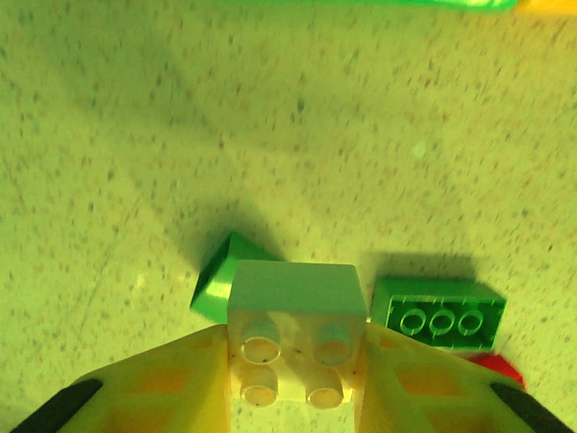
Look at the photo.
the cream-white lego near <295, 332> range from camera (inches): 3
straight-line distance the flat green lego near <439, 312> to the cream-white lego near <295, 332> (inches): 5
